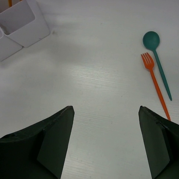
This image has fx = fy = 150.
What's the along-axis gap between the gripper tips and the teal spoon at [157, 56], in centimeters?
21.5
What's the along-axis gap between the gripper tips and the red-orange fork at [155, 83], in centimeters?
15.7
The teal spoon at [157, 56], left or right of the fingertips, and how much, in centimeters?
12.5 to the right
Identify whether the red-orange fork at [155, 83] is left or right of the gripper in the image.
right
